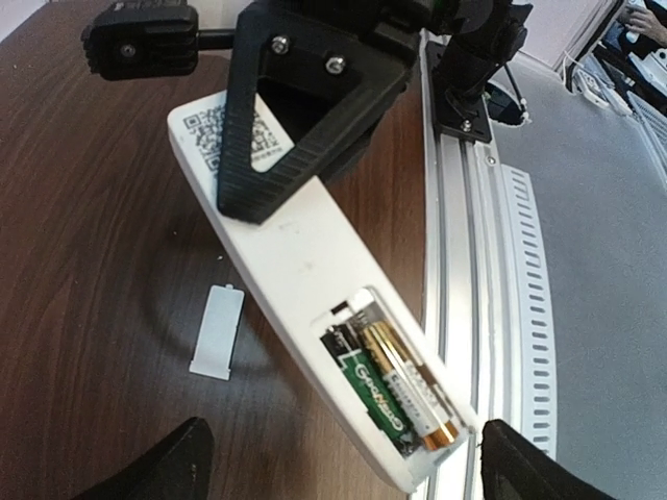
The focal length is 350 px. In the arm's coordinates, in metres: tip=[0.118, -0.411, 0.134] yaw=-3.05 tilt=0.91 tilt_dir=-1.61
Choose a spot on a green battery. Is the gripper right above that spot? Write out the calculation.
Green battery: pixel (341, 343)
Spot straight below the gripper: (346, 442)
Gap right in the picture ≈ -0.004 m
Gap up in the picture ≈ 0.027 m
Picture right, in the arm's axes = (cos(yaw), sin(yaw)) = (cos(-3.05), sin(-3.05)) = (-0.996, -0.091)
Picture up, in the arm's axes = (-sin(yaw), cos(yaw)) = (0.091, -0.996)
Move = gap right × picture right + gap up × picture up = -0.004 × (-0.996, -0.091) + 0.027 × (0.091, -0.996) = (0.006, -0.027) m
Goal = tip + move = (0.118, -0.411) + (0.006, -0.027) = (0.124, -0.438) m
Distance to move = √(0.006² + (-0.027)²) = 0.028 m
Lined up (within 0.02 m)? 0.028 ≥ 0.02, so no
